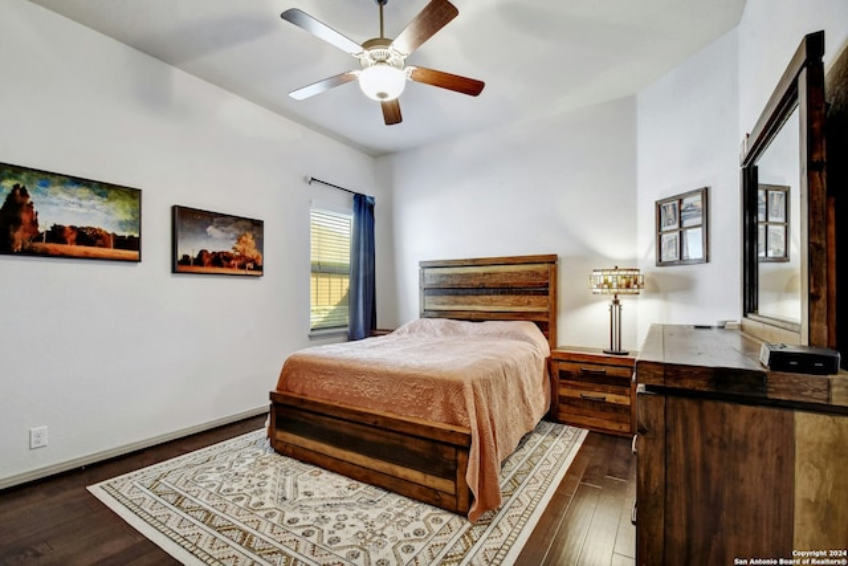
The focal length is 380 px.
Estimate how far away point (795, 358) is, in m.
0.88
